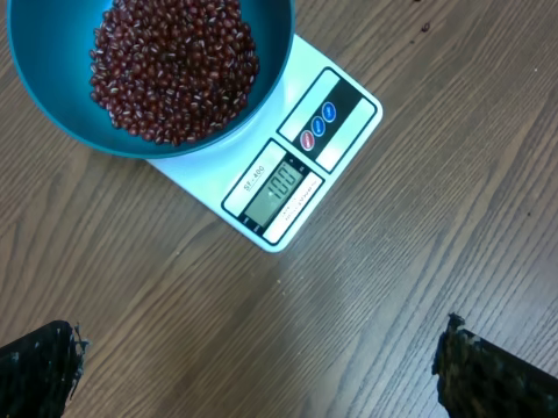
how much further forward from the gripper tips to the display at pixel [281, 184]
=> Approximately 21 cm.
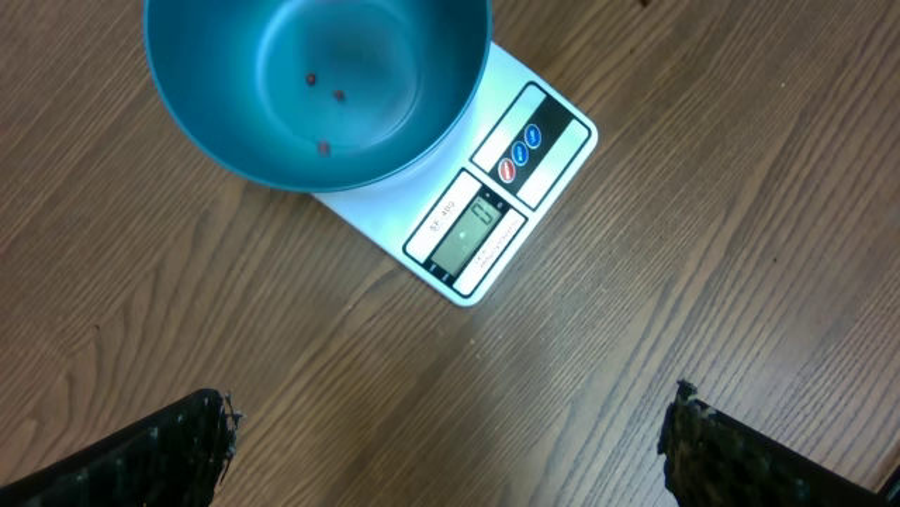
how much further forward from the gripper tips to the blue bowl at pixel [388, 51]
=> Approximately 24 cm.
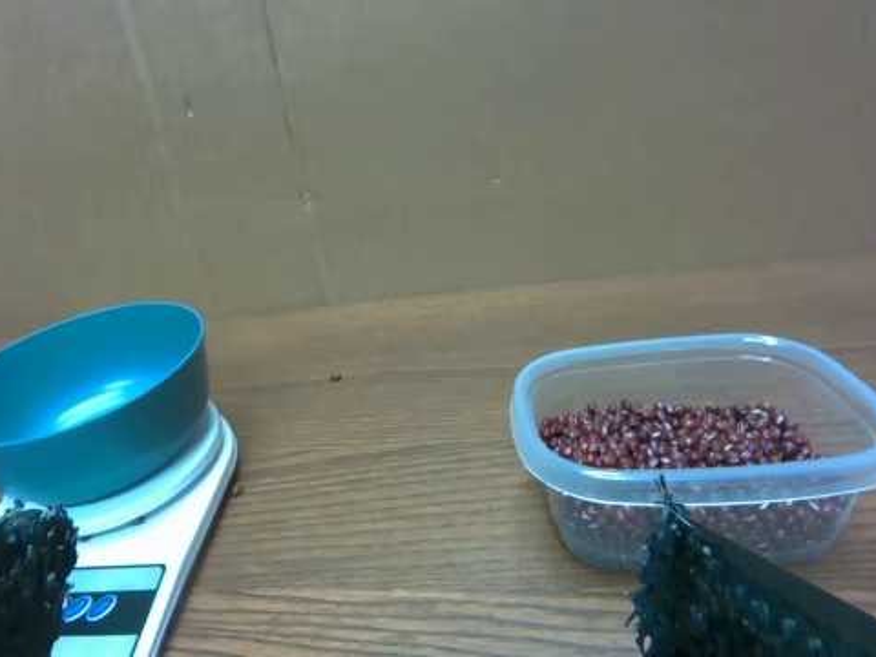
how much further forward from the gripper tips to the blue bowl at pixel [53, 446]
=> Approximately 18 cm.
